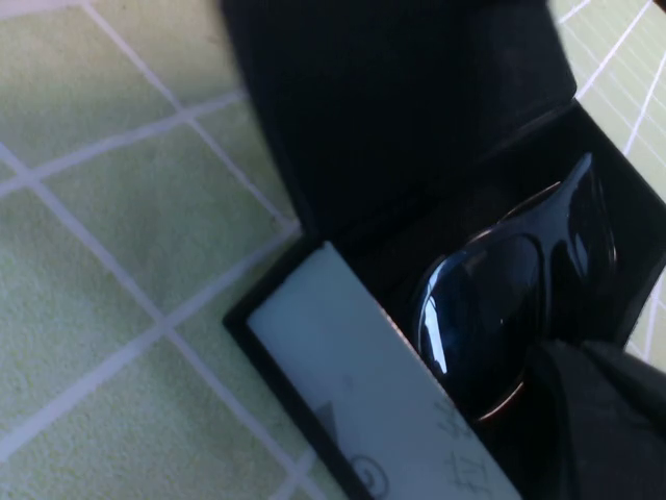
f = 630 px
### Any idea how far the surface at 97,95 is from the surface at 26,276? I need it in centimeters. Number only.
5.2

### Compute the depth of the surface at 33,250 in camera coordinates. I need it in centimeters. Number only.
12.0

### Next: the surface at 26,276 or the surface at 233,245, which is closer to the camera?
surface at 26,276

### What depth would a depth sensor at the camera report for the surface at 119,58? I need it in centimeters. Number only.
15.9

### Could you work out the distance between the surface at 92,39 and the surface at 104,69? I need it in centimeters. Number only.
1.0

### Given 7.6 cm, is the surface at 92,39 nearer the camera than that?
No

